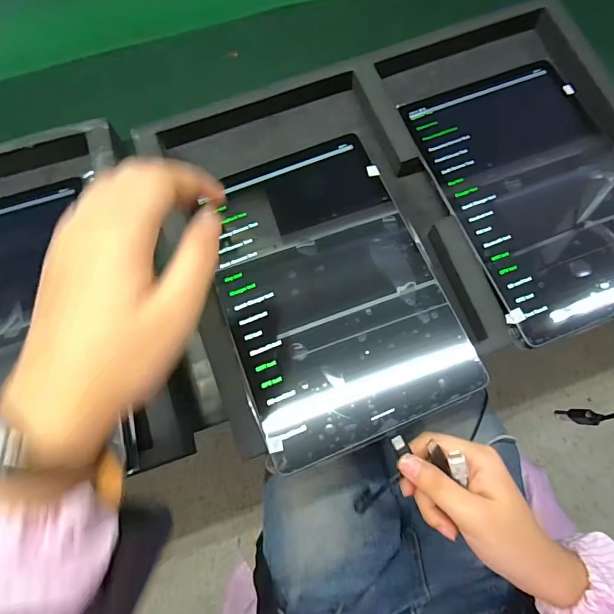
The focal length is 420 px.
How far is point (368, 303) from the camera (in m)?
0.336
